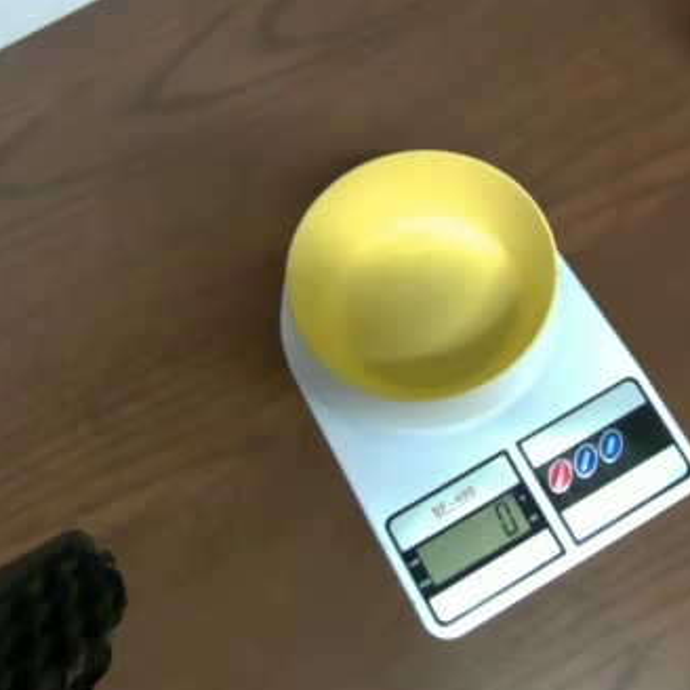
[request] Left of the end effector or right of it, where's the scale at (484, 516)?
a) left
b) right
[reply] b) right
[request] Give me the fingertip distance to the bowl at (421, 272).
a) 135 millimetres
b) 251 millimetres
[reply] b) 251 millimetres
[request] Is the gripper going to be short of the scale even after moving 300 millimetres in the direction it points?
a) Yes
b) No
[reply] b) No
